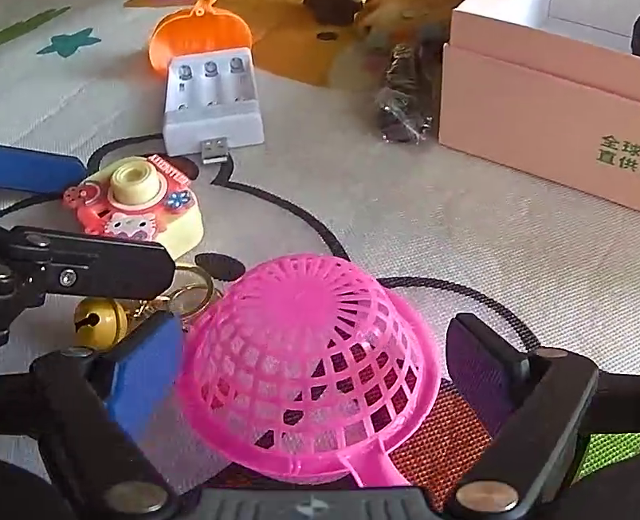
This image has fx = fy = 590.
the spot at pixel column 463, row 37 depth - 23.2 centimeters
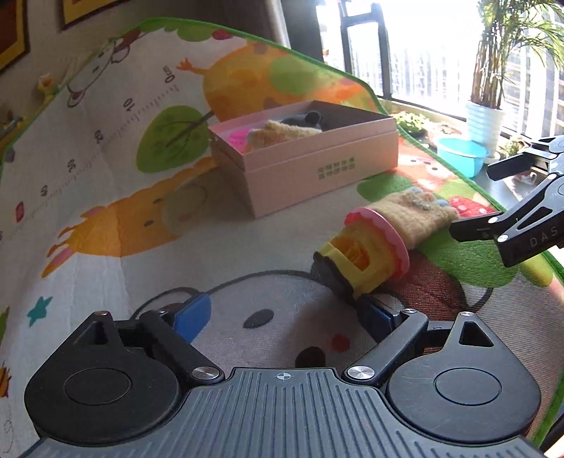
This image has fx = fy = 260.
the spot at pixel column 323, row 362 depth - 13.8 centimeters
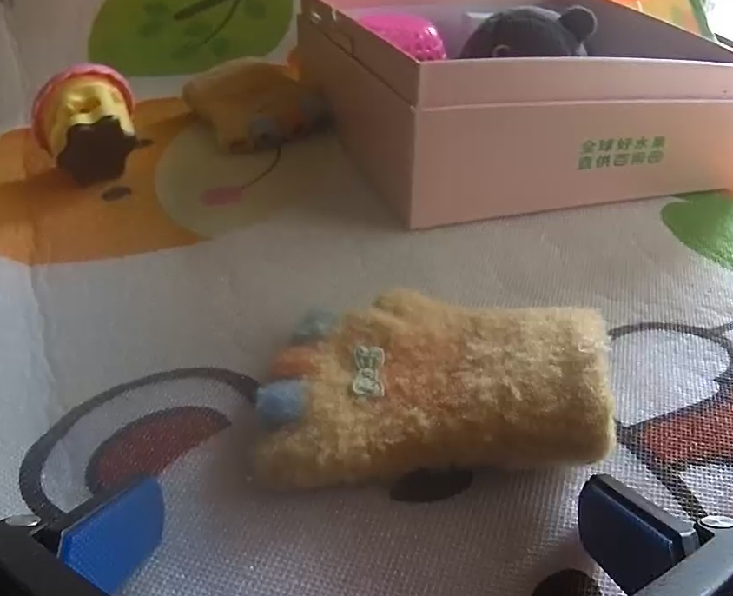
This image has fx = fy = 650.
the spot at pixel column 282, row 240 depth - 25.5 centimeters
